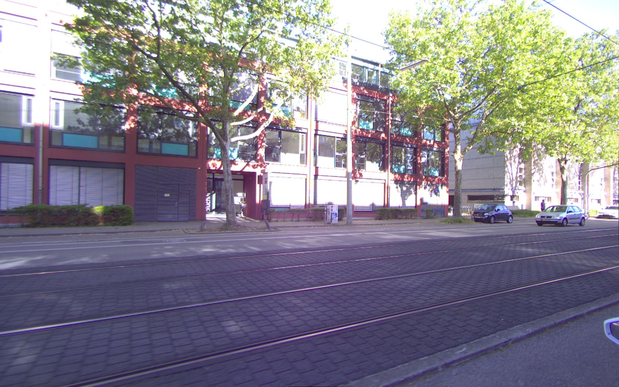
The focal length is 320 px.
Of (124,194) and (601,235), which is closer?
(601,235)

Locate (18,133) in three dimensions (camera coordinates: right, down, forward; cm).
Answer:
(-1401, -285, 1518)

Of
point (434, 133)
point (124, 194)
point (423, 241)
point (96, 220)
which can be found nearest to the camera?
point (423, 241)

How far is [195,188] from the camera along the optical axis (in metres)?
19.0

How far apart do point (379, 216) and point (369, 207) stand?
6.12ft

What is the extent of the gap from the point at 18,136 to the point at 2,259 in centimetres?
1185

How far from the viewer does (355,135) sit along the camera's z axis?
82.9ft

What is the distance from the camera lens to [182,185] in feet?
61.1

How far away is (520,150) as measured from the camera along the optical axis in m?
31.7

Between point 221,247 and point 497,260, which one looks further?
point 221,247

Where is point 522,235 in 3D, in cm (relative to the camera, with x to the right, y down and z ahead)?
(833, 149, 1257)

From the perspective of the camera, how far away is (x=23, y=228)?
40.5 feet

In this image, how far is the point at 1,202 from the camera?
48.6ft

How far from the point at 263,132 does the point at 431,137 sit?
54.5ft

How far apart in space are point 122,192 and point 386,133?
19621mm

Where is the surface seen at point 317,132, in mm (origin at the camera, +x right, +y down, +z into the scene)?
(443, -4524, 23507)

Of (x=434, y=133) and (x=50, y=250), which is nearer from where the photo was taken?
(x=50, y=250)

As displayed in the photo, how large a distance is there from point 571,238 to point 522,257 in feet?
18.9

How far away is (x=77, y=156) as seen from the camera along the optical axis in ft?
53.1

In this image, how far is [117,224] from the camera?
14631 mm

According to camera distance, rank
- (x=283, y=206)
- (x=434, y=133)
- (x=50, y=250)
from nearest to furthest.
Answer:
1. (x=50, y=250)
2. (x=283, y=206)
3. (x=434, y=133)

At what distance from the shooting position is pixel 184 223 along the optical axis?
603 inches

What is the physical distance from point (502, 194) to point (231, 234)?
111 ft
